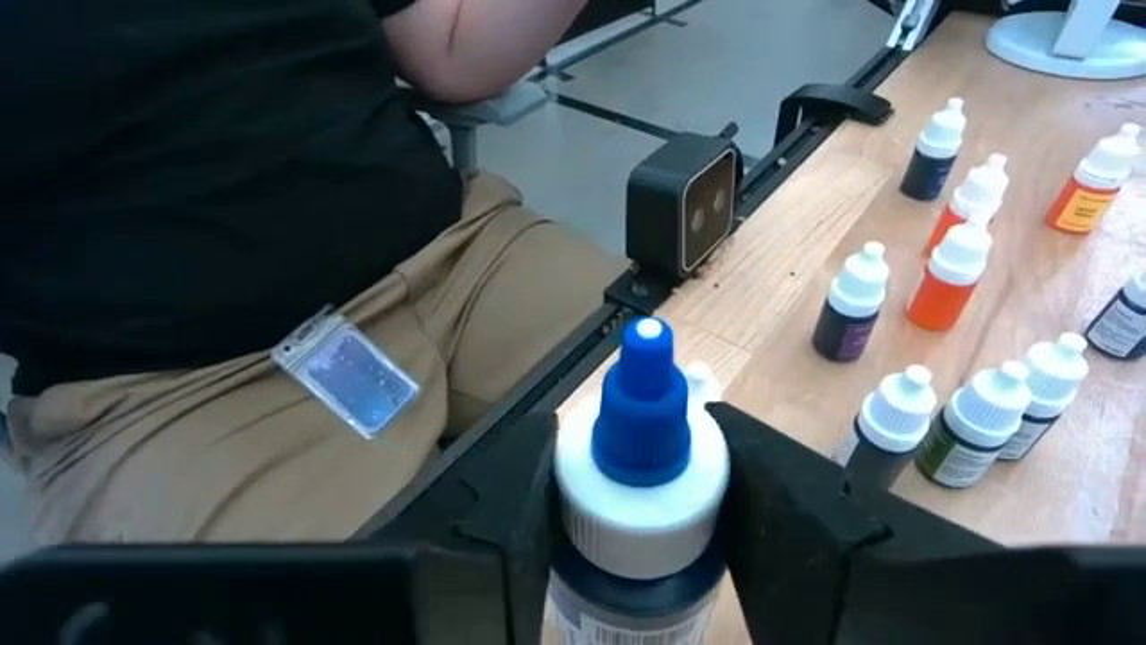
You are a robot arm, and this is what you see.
Which one is less deep in the scene, the blue-capped bottle at [641, 448] or the black shirt? -> The blue-capped bottle.
